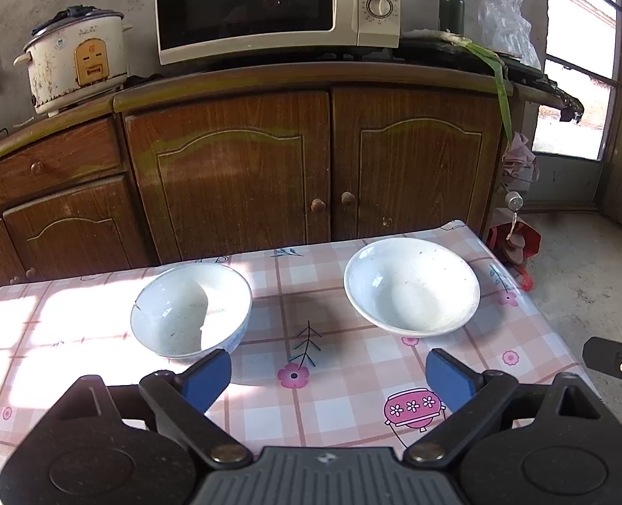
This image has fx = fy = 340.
### the depth at the wide shallow white bowl near <412, 286> in millimetres? No need to be exact. Leave out the unit.
405

### Depth to the wooden cabinet near <313, 166>, please. Use millimetres. No need to be exact. Leave out the unit.
610

### What is the Euclidean distance between the rice cooker near <79, 60> and the wooden cabinet near <313, 166> in millimetres? No need to be exact. Leave out the unit.
602

### How far is the microwave near <276, 11> to the wide shallow white bowl near <412, 286> in millimetres? No need to be exact. Leave out the unit.
532

### Which sits further from the lens, the pink checked tablecloth near <340, 387> or the microwave near <276, 11>?
microwave

### dist the pink checked tablecloth near <340, 387> to the surface at <323, 92> in millimetres? No need to be exact. Leave out the unit.
468

